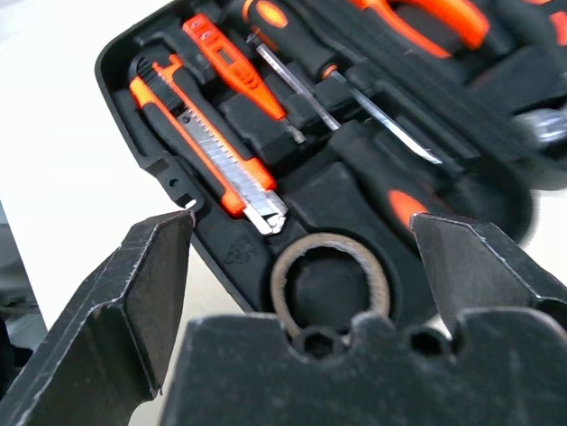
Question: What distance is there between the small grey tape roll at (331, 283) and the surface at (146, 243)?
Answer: 110 millimetres

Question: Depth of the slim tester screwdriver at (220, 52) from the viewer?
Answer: 224 millimetres

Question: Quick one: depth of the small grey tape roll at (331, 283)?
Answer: 165 millimetres

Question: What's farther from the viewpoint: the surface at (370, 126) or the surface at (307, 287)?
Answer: The surface at (370, 126)

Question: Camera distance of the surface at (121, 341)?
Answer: 61 millimetres

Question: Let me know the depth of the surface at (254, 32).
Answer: 233 millimetres

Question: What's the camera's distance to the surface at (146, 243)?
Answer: 71 millimetres

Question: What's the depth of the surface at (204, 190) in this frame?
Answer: 187 millimetres

